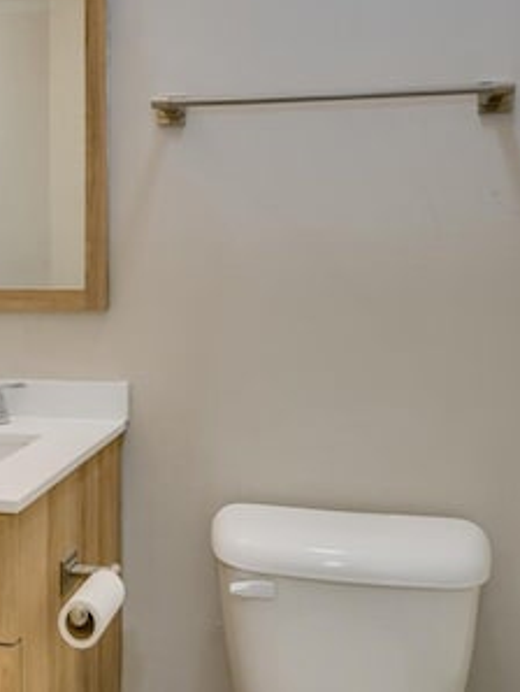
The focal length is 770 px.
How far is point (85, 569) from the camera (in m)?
1.287
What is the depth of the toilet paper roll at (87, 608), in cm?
117.0
